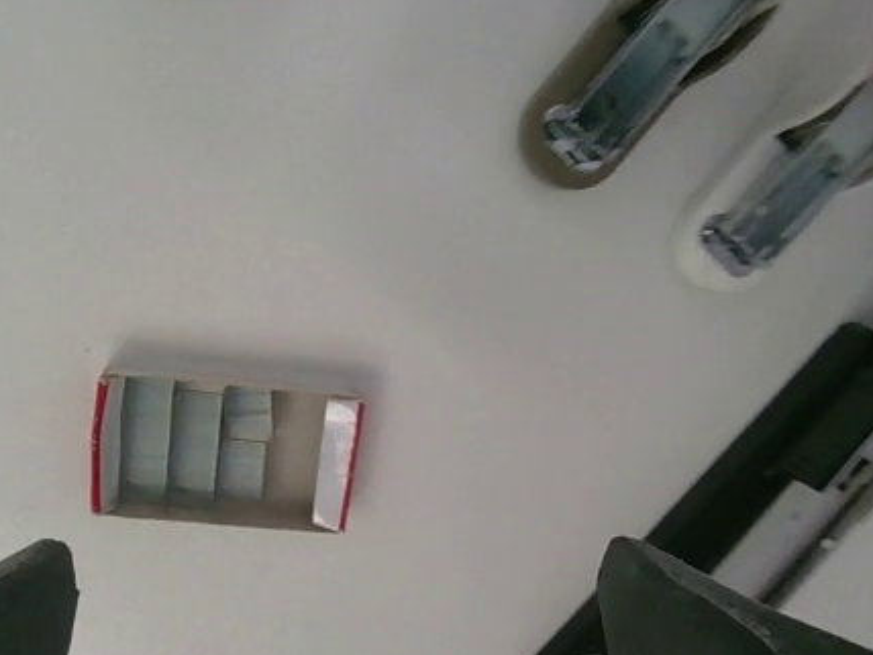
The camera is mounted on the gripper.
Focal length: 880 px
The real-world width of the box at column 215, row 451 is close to 3.8 centimeters.
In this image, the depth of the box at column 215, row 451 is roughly 23.1 centimeters.
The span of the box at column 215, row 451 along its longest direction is 6.8 centimeters.
